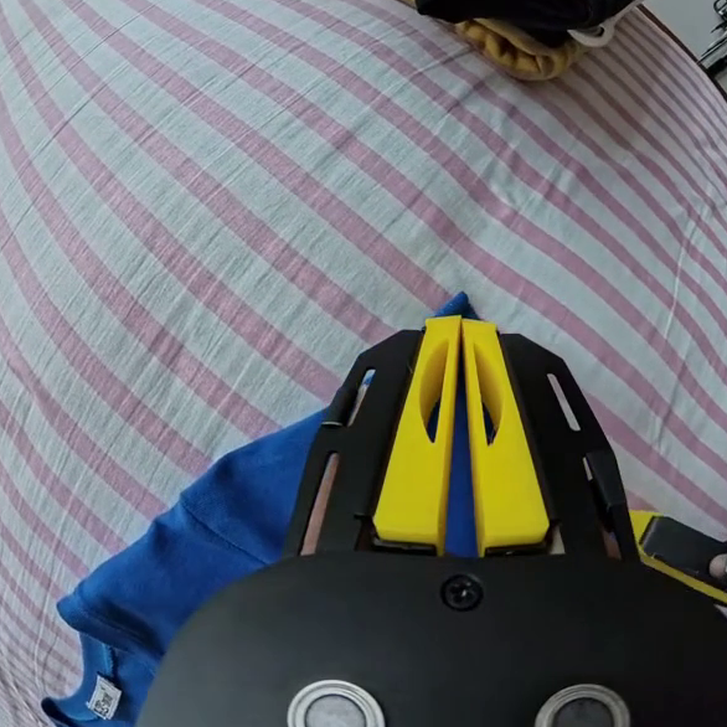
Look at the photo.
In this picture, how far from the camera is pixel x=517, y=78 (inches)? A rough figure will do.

approximately 8 inches

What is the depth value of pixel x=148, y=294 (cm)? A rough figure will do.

approximately 18 centimetres

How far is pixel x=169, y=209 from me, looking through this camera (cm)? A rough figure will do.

approximately 18 centimetres

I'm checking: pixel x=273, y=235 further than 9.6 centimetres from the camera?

yes

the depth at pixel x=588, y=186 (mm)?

approximately 204 millimetres

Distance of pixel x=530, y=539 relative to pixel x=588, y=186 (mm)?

approximately 262 millimetres

